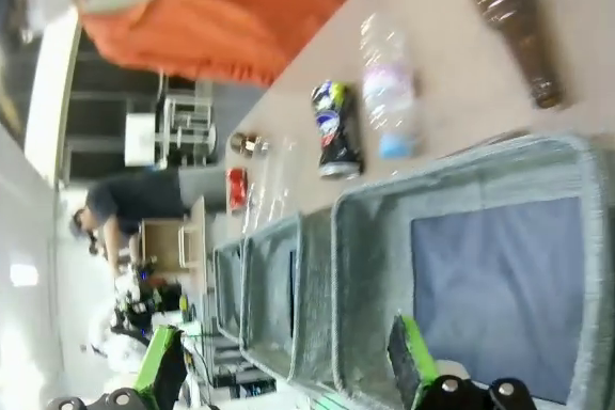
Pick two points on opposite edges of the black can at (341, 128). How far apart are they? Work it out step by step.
Real size ≈ 5.9 cm
Edge pixels: (318, 131), (359, 127)
Size in pixels = √((359 - 318)² + (131 - 127)²) = 41 px
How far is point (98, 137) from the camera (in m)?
5.007
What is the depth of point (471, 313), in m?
0.325
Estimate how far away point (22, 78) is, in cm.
365.9
